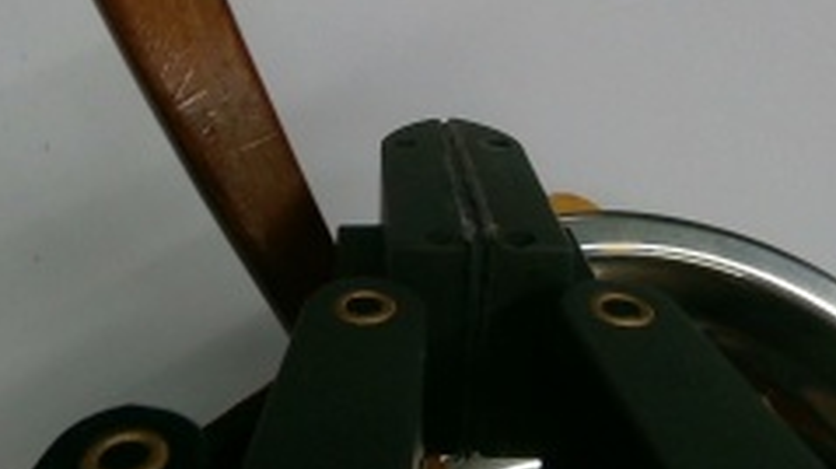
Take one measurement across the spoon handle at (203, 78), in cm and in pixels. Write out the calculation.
Real size ≈ 1.1 cm
Endpoints: (153, 103), (250, 55)
Size in pixels = √((250 − 153)² + (103 − 55)²) = 108 px
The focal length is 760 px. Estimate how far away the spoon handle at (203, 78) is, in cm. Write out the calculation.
Distance = focal length × real size ÷ size in pixels = 760 × 1.1 ÷ 108 = 7.7 cm
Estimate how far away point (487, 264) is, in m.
0.081
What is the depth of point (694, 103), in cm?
20.8
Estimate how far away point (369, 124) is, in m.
0.188
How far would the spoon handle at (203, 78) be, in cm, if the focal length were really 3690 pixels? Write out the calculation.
Distance = focal length × real size ÷ size in pixels = 3690 × 1.1 ÷ 108 = 37.6 cm
